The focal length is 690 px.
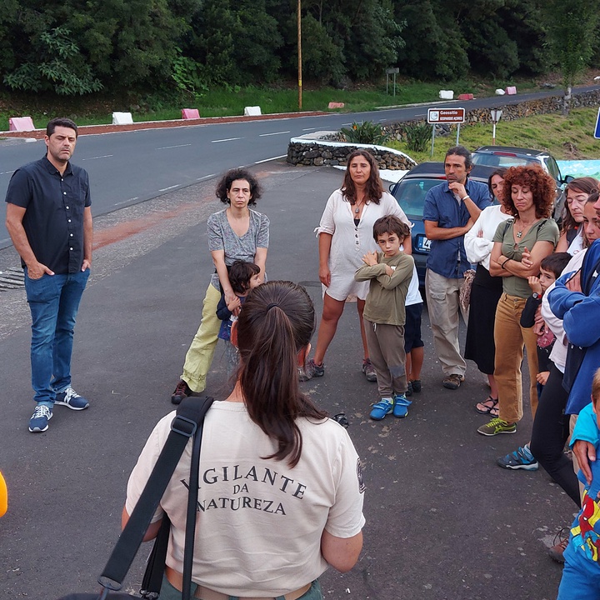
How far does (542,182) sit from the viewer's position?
4.57m

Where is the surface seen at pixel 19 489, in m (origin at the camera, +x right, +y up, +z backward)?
(-1.76, -1.19, -4.33)

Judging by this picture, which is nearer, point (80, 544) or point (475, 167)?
point (80, 544)

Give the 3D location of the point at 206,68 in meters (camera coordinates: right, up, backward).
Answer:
(-6.55, 16.15, -48.16)

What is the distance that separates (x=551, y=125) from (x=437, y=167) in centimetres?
3581

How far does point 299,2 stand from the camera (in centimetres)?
4722

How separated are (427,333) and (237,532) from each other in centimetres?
574

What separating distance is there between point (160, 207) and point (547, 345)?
36.6 feet

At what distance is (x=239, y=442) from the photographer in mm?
1888

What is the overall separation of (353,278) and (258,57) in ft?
157

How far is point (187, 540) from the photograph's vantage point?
1835mm

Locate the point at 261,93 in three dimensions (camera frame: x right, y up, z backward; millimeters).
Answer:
(-2716, 14458, -48344)

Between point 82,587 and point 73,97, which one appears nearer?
point 82,587

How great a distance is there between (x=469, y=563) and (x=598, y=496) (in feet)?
4.18

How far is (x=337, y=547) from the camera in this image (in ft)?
6.64

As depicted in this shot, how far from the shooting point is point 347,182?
5.74m

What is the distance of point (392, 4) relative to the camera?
2440 inches

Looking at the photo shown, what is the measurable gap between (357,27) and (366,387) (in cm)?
5753

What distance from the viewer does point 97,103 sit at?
4131 centimetres

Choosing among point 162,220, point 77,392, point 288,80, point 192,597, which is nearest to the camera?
point 192,597

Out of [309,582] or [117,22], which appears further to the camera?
[117,22]

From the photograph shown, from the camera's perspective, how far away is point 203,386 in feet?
18.4

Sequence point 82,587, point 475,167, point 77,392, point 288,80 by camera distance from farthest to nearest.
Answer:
point 288,80
point 475,167
point 77,392
point 82,587
